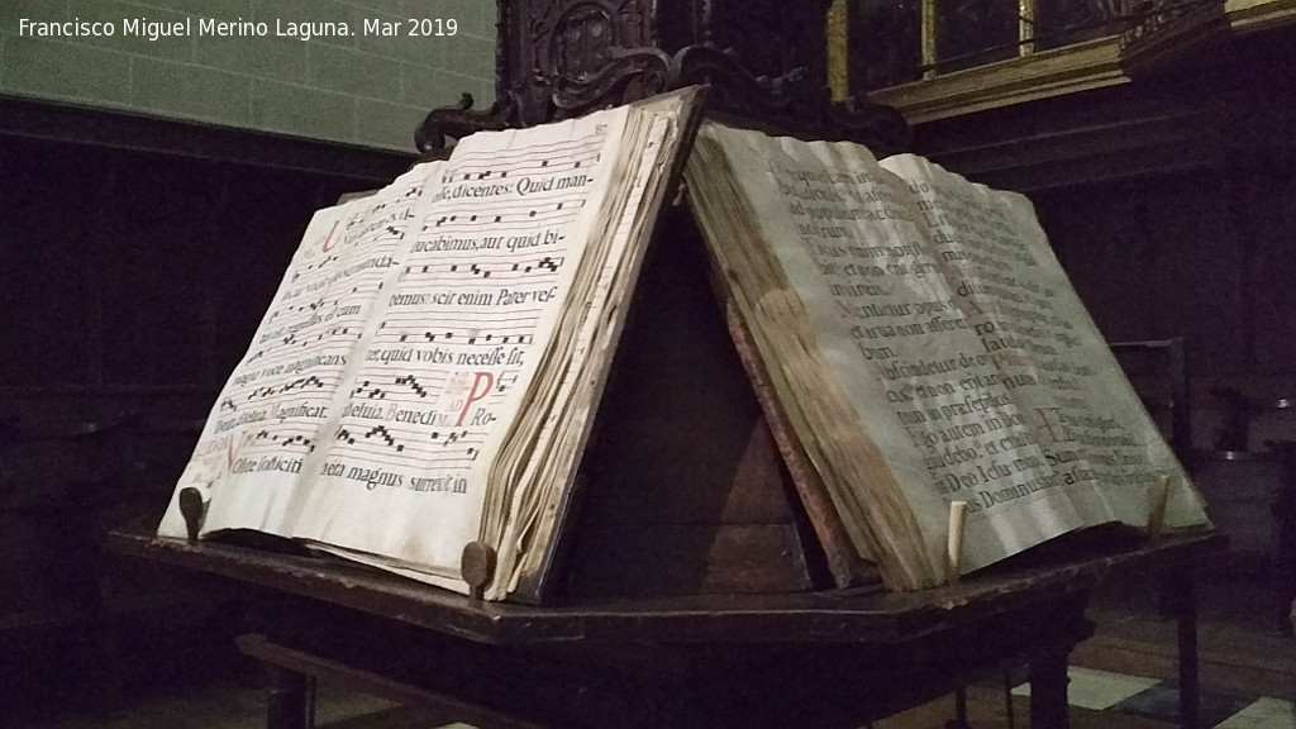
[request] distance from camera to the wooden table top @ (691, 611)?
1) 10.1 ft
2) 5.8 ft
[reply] 2
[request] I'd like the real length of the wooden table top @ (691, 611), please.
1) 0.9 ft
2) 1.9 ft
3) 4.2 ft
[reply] 3
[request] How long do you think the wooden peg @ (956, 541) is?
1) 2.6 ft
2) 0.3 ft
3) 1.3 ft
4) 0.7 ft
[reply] 2
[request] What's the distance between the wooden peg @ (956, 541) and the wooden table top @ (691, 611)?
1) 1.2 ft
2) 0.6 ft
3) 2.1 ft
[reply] 1
